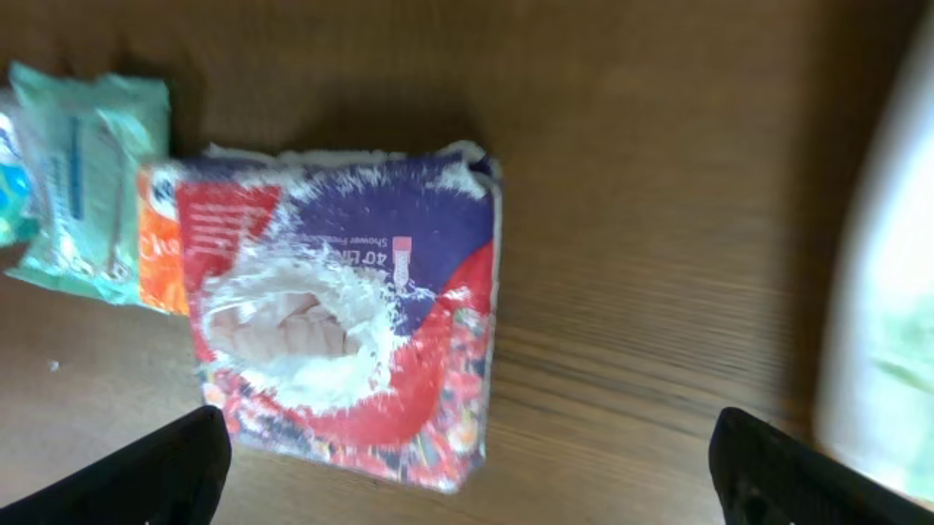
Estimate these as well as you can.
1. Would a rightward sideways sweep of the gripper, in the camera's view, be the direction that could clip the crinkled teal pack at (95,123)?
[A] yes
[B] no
[B]
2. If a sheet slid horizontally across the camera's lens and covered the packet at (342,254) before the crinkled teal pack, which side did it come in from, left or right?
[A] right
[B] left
[A]
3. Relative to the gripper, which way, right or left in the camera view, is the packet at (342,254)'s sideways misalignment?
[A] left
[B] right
[A]
